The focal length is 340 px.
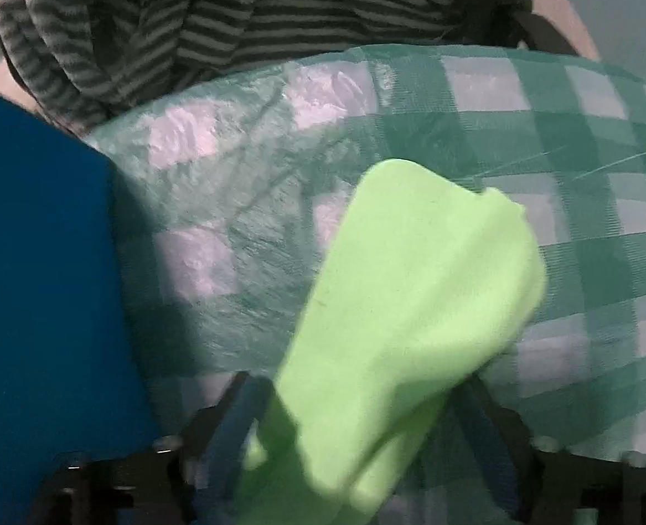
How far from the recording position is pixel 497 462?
64 mm

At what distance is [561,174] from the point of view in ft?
0.383

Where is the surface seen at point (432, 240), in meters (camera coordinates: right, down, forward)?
(0.037, -0.008, 0.113)

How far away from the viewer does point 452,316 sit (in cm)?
10.4

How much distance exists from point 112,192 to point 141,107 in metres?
0.046

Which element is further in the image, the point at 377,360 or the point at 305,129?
the point at 305,129

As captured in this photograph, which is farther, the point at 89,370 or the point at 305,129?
the point at 305,129

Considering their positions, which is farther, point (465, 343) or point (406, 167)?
point (406, 167)

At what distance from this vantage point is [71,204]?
10.9 centimetres

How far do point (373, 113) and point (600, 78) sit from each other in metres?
0.136

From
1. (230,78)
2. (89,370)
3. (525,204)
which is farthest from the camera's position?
(230,78)

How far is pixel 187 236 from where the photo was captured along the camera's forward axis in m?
0.132

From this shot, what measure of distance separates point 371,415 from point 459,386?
3.0cm

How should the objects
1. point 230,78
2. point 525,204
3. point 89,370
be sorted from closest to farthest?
point 89,370 → point 525,204 → point 230,78

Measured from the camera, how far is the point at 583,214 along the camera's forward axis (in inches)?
4.48

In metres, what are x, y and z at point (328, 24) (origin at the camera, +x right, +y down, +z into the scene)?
(-0.001, -0.239, 0.280)

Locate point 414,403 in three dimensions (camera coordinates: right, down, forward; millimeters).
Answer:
(29, 46, 101)

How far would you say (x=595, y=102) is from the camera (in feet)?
0.387

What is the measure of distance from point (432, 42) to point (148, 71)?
29.4 centimetres

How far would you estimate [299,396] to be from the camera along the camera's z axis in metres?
0.116

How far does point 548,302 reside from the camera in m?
0.112

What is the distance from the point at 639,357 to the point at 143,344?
22.8cm

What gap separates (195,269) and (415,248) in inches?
3.35
